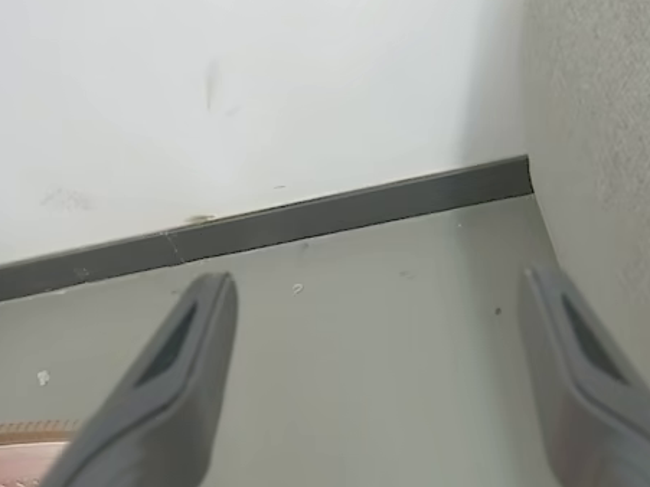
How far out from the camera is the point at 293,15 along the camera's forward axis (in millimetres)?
522

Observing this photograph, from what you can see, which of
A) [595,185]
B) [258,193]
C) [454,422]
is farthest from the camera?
[258,193]

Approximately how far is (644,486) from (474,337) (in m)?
0.516

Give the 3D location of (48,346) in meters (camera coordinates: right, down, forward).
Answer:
(-0.263, 0.098, 0.684)

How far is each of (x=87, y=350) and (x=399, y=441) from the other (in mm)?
314

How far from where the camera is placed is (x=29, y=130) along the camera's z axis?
59.7cm

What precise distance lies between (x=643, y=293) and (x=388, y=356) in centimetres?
32.9

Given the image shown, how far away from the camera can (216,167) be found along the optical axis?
2.062 ft

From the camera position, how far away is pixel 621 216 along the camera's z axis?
0.287m

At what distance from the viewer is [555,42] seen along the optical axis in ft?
1.204

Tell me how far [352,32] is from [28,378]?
1.406 ft

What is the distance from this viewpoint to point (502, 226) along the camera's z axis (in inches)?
25.51

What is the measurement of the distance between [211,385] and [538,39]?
1.173 ft

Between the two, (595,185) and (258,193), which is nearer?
(595,185)

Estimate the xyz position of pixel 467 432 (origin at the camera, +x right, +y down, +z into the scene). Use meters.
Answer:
(0.105, 0.139, 0.522)

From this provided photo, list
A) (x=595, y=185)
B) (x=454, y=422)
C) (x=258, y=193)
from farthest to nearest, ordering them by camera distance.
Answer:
(x=258, y=193) → (x=454, y=422) → (x=595, y=185)

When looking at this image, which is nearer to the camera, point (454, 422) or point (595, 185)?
point (595, 185)

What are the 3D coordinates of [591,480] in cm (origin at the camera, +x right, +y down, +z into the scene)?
(3.0, 2.7, 8.0)

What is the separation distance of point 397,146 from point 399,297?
5.13 inches

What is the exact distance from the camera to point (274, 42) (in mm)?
539

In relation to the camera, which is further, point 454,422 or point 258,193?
point 258,193

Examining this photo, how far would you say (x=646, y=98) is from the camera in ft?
0.879

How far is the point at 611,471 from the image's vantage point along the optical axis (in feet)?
0.241
